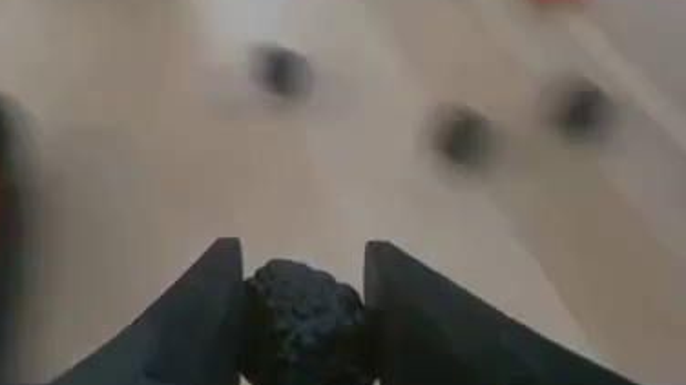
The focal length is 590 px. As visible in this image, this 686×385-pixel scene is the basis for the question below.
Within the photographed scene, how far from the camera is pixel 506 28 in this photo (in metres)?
0.33

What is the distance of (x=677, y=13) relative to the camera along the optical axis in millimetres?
322

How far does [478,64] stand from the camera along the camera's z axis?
0.32 m

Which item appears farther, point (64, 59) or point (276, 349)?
point (64, 59)

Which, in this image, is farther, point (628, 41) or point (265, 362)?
point (628, 41)

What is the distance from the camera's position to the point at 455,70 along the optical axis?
0.32 m

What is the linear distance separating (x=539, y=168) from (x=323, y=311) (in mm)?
210

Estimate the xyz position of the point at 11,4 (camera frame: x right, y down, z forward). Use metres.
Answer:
(-0.242, -0.138, 0.398)

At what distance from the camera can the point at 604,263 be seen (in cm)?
25.6

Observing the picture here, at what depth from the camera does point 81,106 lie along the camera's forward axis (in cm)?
33.5

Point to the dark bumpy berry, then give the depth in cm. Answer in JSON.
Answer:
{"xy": [301, 349], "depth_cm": 9.1}

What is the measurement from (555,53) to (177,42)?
0.21 m

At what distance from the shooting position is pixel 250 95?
1.064 ft

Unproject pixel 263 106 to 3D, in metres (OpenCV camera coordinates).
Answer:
(-0.044, -0.047, 0.319)

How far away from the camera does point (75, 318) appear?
262mm

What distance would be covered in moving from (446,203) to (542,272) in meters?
0.05

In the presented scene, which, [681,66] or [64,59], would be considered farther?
[64,59]

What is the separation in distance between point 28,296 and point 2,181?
58mm
